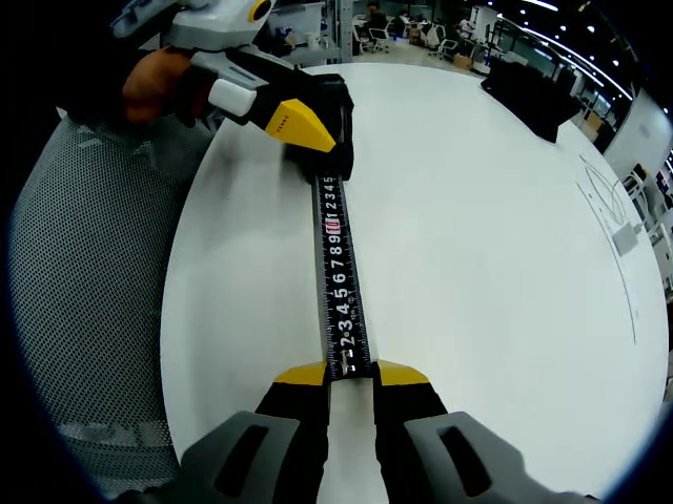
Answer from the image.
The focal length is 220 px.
Estimate the real-world distance between point (486, 162) and point (421, 219). I need it in centimeters. Just the number.
14.1
Which lies at the greater depth: point (332, 419) or point (414, 270)?
point (414, 270)
Which lies at a shorter distance from the camera: point (456, 124) or point (387, 204)?
point (387, 204)
Tell me how far into the scene point (213, 98) sits, measured from the camera. I need it in centimeters. Just the number.
10.5
Report the depth value at point (421, 219). I need it in centimeters. Just the number.
17.2
